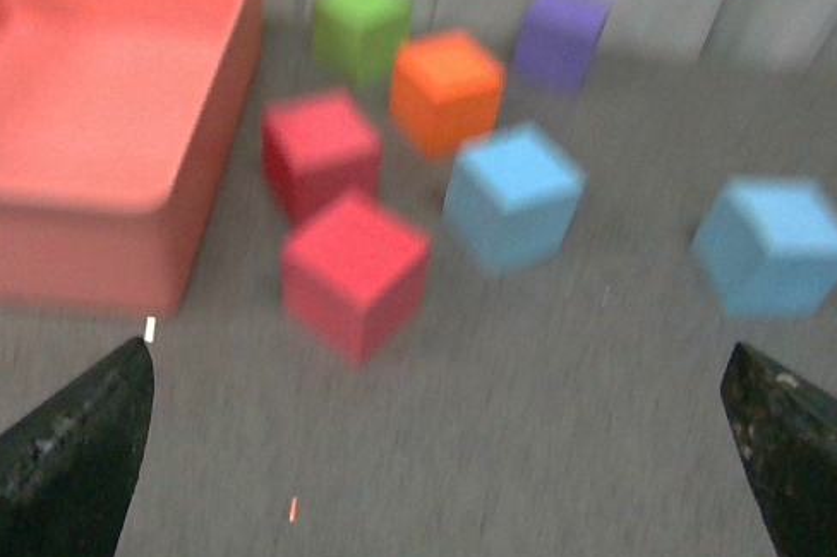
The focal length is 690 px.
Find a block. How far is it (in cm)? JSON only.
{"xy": [517, 185], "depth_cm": 41.1}
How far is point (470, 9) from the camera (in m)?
0.641
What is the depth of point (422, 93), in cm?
49.4
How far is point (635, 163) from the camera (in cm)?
49.1
